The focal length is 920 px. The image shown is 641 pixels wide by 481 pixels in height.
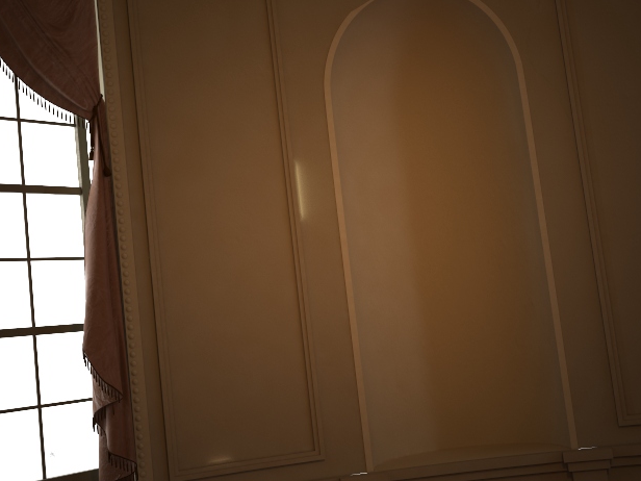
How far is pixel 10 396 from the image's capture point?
3.86m

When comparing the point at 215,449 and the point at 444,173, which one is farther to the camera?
the point at 444,173

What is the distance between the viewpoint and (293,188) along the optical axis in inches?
169

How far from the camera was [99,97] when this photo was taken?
13.5ft

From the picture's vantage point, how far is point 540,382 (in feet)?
14.6

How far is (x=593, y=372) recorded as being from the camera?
4.19 m

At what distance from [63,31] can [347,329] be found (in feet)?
6.02

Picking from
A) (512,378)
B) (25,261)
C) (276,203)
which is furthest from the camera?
(512,378)

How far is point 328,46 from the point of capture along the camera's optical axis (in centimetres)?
441

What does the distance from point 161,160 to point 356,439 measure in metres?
1.54

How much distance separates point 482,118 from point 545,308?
40.9 inches

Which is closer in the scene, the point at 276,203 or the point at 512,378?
the point at 276,203

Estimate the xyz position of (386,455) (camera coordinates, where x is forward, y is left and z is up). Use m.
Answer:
(4.48, -0.32, -1.04)

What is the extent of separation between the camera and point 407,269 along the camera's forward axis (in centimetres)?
474

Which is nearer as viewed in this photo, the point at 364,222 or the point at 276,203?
the point at 276,203

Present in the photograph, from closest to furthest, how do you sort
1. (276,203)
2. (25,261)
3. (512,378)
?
1. (25,261)
2. (276,203)
3. (512,378)

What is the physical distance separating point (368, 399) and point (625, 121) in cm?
177

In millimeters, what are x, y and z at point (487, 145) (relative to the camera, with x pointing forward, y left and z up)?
(4688, -851, 486)

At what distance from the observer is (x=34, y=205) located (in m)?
4.07

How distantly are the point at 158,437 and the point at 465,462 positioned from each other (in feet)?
4.50

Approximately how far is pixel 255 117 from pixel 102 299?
43.8 inches

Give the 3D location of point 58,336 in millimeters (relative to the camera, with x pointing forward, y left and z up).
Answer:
(4059, 1145, -421)

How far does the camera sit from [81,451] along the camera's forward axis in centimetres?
405
